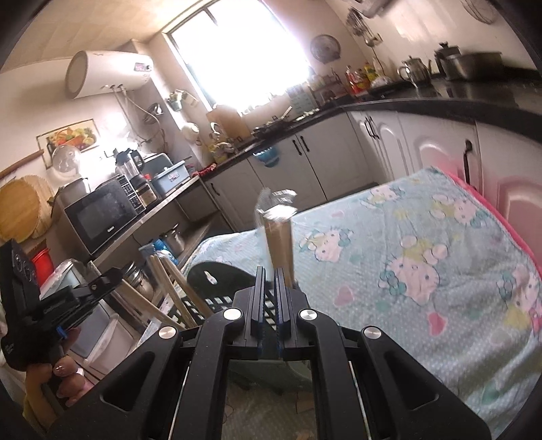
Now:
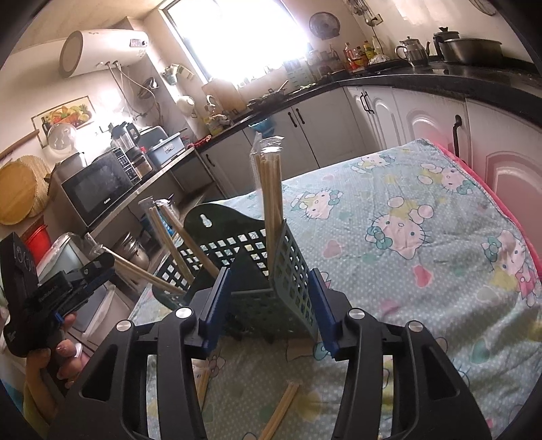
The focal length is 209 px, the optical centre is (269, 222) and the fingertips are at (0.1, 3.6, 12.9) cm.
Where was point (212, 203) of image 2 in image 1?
[214, 260]
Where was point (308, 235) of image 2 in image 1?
[318, 280]
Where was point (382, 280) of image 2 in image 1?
[396, 330]
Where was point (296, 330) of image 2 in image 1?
[306, 385]
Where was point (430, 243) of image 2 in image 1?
[444, 287]
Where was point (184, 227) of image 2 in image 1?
[188, 281]
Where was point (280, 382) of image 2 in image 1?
[289, 433]
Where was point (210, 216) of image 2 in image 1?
[215, 274]
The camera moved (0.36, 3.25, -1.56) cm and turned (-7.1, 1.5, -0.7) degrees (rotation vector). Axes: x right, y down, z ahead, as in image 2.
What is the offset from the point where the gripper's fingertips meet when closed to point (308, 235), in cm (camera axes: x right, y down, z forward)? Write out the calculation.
In image 1: (318, 280)
Lens distortion: too large to triangulate
Estimated depth ≈ 35.3 cm
Right of the camera = (x - centre x) * depth / focal length = (308 - 269) * 35.3 / 209 = 6.6 cm
Down from the camera = (y - centre y) * depth / focal length = (235 - 222) * 35.3 / 209 = 2.2 cm
Offset = (right, down, depth) - fingertips = (6.6, 2.2, 35.3) - (0.1, 3.6, 12.9) = (6.5, -1.4, 22.4) cm
Between the fingers? no
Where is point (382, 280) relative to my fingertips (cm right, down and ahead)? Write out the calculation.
In image 1: (396, 330)
Lens distortion: too large to triangulate
Estimated depth ≈ 21.6 cm
Right of the camera ≈ 13.6 cm
Down from the camera ≈ 7.0 cm
Offset = (right, down, depth) - fingertips = (13.6, 7.0, 21.6) - (0.1, 3.6, 12.9) = (13.5, 3.4, 8.7) cm
Between the fingers? no
